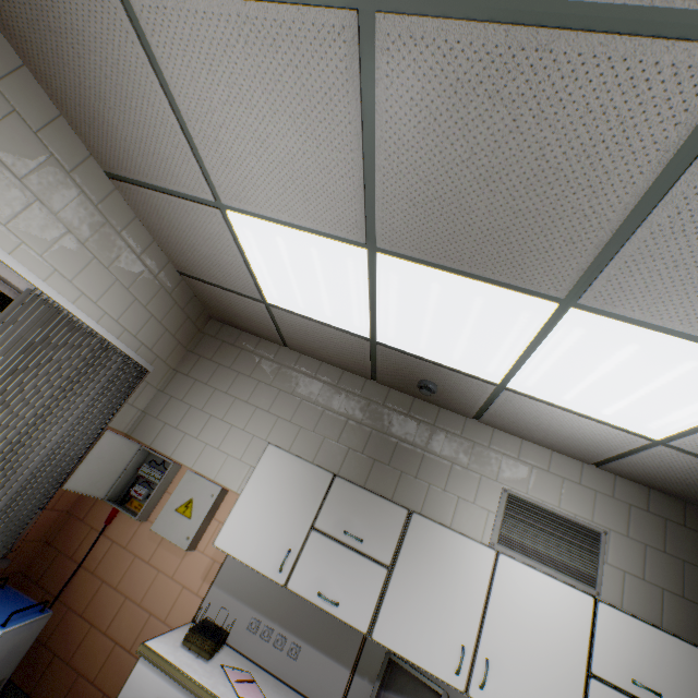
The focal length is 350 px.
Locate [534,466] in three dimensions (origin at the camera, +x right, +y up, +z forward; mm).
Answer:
(1592, -1004, 2988)

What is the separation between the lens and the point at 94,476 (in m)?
2.88

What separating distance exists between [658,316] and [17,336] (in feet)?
11.4

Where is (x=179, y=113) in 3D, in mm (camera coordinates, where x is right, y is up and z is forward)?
(-826, 1144, 1699)

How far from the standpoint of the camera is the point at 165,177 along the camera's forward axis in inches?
84.4

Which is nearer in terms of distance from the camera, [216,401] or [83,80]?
[83,80]

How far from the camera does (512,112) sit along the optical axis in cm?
110

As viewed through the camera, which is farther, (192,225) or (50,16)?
(192,225)

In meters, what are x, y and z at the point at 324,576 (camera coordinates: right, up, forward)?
(-0.17, -1.53, 2.35)

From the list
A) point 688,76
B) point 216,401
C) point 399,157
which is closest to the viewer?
point 688,76

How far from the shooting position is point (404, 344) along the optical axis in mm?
2598

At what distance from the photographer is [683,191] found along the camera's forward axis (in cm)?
108

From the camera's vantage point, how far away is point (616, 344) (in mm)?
1715

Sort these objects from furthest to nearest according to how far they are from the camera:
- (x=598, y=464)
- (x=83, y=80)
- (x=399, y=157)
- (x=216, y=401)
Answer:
1. (x=216, y=401)
2. (x=598, y=464)
3. (x=83, y=80)
4. (x=399, y=157)

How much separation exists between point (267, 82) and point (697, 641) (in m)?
4.18

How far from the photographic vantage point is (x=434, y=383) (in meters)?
2.92

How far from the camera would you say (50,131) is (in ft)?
6.79

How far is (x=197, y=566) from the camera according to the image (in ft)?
9.20

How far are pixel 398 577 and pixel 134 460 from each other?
7.98ft

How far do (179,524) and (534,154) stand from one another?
130 inches

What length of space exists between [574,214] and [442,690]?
279 cm

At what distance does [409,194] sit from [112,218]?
7.52 feet

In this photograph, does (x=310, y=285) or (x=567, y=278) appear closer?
(x=567, y=278)
